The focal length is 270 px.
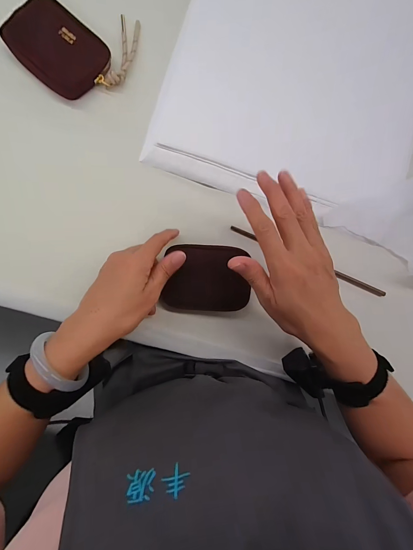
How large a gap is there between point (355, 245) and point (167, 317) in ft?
0.92

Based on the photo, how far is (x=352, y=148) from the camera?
0.40 metres

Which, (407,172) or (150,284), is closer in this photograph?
(150,284)

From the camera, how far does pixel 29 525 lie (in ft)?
0.56

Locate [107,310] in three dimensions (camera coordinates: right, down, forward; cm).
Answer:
(-9.4, 3.4, 25.3)

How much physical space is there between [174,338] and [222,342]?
0.07 m

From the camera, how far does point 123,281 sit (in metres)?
0.26

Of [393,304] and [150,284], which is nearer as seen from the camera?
[150,284]

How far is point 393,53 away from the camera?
391 mm

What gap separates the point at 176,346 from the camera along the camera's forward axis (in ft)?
1.20

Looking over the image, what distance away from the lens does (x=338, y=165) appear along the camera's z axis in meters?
0.41

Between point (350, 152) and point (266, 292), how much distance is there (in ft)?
0.96

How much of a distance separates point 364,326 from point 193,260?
0.28 m

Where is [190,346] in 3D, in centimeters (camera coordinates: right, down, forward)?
(-2.2, 9.9, 36.9)

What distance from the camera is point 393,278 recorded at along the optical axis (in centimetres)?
38.9

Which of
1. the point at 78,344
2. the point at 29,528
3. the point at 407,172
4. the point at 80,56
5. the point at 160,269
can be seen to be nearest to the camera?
the point at 29,528

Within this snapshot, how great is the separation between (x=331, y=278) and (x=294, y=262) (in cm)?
4.8

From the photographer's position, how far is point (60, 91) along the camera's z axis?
0.33 meters

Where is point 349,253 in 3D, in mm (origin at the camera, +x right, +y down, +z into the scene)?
(204, -31, 378)

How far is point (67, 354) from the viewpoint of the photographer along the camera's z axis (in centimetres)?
24.7

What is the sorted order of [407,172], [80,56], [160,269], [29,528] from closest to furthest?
[29,528]
[160,269]
[80,56]
[407,172]

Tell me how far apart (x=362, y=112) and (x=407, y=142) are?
0.08 metres

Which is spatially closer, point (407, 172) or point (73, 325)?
point (73, 325)
